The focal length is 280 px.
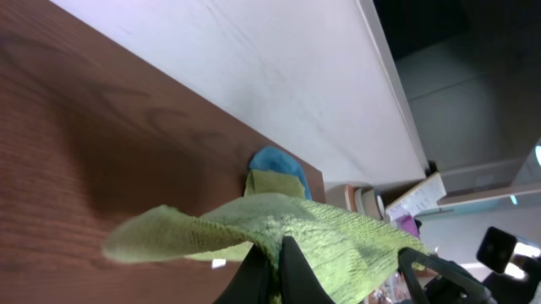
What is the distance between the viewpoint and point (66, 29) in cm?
39.3

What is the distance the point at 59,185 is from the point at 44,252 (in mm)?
77

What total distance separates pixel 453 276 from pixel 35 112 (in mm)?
498

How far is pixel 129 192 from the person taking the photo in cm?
41.1

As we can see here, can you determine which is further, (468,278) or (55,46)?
(55,46)

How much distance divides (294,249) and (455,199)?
2461 mm

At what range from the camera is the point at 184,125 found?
1.807ft

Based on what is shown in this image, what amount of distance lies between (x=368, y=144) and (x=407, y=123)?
6.32 inches

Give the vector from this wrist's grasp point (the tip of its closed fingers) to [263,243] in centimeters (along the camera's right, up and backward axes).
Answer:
(-0.2, 0.6, 1.3)

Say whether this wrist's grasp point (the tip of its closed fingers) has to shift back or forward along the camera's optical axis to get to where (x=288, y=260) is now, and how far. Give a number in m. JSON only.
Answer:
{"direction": "back", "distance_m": 0.022}

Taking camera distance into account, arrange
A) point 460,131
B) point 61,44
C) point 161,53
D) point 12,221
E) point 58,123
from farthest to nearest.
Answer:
1. point 460,131
2. point 161,53
3. point 61,44
4. point 58,123
5. point 12,221

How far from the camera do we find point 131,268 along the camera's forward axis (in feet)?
1.248

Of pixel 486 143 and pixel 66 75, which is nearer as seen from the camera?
pixel 66 75

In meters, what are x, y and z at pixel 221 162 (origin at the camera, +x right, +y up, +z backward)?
(-0.116, -0.023, -0.618)

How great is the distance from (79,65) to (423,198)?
182.7 centimetres

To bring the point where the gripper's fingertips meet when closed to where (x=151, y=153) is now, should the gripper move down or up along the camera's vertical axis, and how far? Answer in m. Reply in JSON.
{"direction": "up", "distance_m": 0.032}

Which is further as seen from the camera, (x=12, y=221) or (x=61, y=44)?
(x=61, y=44)

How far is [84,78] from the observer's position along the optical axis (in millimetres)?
396

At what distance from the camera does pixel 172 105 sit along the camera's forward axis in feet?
1.749

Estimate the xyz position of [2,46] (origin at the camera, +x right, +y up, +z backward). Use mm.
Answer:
(-319, 125, -323)

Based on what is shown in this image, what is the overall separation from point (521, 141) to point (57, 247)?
1.682m

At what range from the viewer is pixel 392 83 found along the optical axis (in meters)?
0.703

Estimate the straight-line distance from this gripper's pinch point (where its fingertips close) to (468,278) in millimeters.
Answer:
262

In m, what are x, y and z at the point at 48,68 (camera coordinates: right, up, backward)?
(-0.296, 0.111, -0.359)

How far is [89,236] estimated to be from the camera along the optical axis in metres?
0.346

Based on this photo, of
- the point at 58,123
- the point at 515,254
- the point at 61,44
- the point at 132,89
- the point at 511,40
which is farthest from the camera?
the point at 511,40

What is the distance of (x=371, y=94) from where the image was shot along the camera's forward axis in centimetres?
73.6
